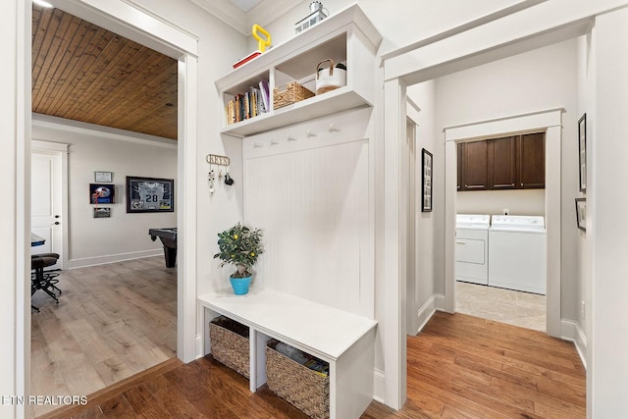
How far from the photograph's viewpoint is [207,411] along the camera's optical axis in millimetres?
1590

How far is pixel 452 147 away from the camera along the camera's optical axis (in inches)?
120

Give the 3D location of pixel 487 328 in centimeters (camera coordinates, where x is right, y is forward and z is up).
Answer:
(176, 272, -121)

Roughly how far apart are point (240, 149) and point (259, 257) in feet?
3.28

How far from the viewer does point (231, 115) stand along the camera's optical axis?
2.24 meters

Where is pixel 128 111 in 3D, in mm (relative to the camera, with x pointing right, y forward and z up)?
(-3139, 4516, 1657)

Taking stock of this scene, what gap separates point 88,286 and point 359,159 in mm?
4646

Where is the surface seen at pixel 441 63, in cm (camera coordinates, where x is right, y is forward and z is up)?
(68, 144, 79)

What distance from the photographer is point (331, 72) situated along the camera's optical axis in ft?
5.16

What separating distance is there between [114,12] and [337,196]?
1788 mm

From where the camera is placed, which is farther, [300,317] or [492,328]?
[492,328]

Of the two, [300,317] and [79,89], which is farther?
[79,89]

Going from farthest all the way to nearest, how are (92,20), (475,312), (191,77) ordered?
1. (475,312)
2. (191,77)
3. (92,20)

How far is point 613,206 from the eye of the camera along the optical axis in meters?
1.07

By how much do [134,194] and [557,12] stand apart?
7.00 m

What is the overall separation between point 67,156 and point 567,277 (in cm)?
758

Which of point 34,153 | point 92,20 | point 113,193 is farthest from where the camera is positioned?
point 113,193

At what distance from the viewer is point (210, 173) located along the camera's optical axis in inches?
87.4

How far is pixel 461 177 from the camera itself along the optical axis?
14.9 feet

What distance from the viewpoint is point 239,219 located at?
2.47m

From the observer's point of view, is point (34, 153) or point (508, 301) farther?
point (34, 153)

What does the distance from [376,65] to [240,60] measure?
1.21m

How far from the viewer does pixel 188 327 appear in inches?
82.6
